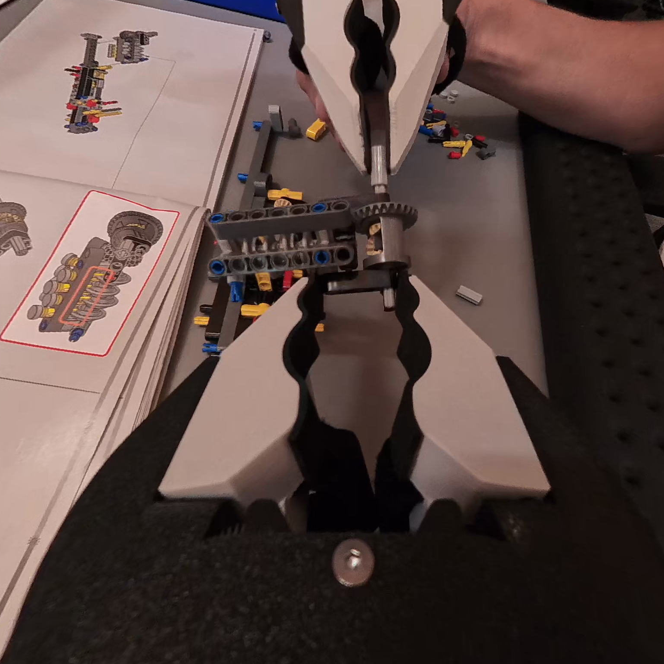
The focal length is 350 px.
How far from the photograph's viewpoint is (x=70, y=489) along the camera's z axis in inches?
6.20

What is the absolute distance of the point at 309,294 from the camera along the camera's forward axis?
4.85 inches

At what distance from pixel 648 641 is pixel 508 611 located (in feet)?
0.06

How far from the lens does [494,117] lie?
1.118 feet

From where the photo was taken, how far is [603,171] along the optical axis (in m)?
0.28

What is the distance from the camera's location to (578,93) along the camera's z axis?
26.7cm

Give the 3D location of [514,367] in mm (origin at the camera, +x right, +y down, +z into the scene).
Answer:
(49, 9, 89)

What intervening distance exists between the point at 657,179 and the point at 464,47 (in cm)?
35.4

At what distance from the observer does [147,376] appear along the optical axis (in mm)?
178

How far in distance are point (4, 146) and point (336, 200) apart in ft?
0.81

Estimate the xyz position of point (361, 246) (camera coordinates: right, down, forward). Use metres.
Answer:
(0.022, -0.060, 0.240)

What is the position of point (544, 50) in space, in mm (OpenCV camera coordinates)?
(171, -226, 257)

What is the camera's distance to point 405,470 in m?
0.16

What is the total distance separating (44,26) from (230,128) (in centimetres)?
19.6

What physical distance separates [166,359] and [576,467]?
182mm

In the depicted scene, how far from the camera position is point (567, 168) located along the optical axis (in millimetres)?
280

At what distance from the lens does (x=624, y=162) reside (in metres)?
0.29

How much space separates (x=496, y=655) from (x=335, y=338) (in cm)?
17.0
